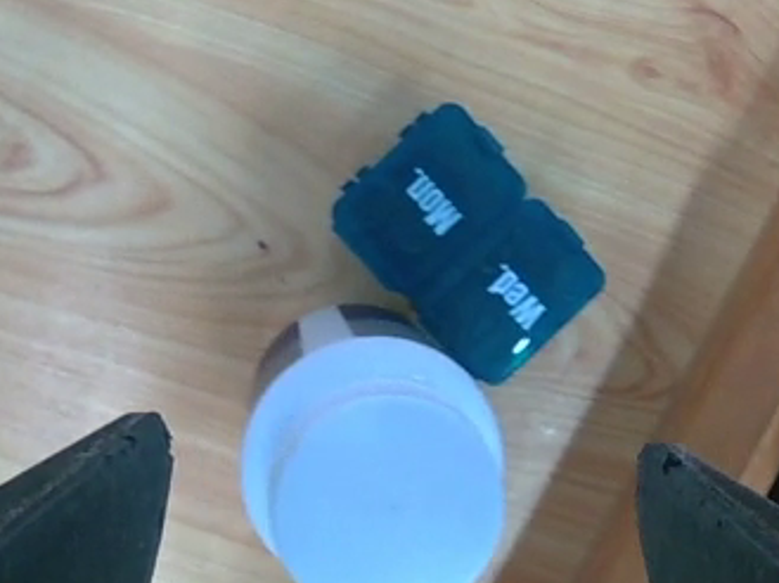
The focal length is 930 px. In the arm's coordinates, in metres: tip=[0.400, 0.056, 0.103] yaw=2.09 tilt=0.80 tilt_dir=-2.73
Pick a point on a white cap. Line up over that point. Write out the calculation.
White cap: at (370, 446)
Where the gripper would land: (388, 452)
Offset right in the image ≈ -0.003 m
Offset up in the image ≈ 0.001 m
Image right, in the arm's axes = (cos(yaw), sin(yaw)) = (cos(2.09), sin(2.09)) = (-0.496, 0.868)
Image up, in the arm's axes = (-sin(yaw), cos(yaw)) = (-0.868, -0.496)
Move = offset right × image right + offset up × image up = -0.003 × (-0.496, 0.868) + 0.001 × (-0.868, -0.496) = (0.001, -0.003) m
Target = tip + move = (0.400, 0.056) + (0.001, -0.003) = (0.401, 0.053) m
Length of the move = √(0.001² + (-0.003)²) = 0.003 m
Lined up already (within 0.02 m)? 0.003 < 0.02, so yes
